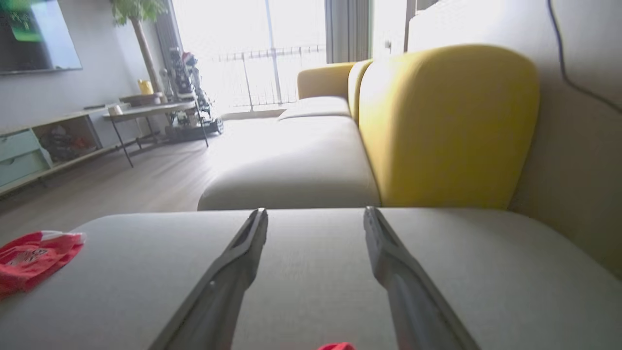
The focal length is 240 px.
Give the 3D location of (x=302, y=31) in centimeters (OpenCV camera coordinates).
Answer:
(-12.8, -195.7, 326.4)

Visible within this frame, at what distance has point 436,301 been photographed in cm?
6.5

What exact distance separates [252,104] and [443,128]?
11.648 ft

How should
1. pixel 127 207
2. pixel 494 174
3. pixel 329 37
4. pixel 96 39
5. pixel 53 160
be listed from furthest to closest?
pixel 329 37 > pixel 96 39 > pixel 53 160 > pixel 127 207 > pixel 494 174

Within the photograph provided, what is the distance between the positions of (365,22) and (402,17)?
169.8 cm

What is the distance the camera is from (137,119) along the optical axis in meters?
2.52

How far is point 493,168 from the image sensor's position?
20.86 inches

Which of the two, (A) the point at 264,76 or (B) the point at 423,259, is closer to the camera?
(B) the point at 423,259

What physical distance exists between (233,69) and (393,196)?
11.792 ft

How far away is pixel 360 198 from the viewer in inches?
27.02

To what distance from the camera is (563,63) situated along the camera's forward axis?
0.42 m

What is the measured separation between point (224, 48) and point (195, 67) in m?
1.02

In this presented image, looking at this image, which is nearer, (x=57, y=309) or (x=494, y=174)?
(x=57, y=309)

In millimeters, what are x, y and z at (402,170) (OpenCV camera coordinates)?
(223, -13, 594)

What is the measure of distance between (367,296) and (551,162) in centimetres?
46.8

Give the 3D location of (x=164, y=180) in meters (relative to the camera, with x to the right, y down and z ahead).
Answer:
(-1.076, 0.035, 1.755)

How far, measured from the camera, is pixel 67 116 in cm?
184.7

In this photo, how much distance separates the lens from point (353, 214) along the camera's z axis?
0.50 meters

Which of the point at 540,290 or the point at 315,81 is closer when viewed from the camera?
the point at 540,290

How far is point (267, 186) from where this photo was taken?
726 mm

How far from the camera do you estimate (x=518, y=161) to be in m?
0.52

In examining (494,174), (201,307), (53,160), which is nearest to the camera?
(201,307)

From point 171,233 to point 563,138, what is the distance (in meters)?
0.78
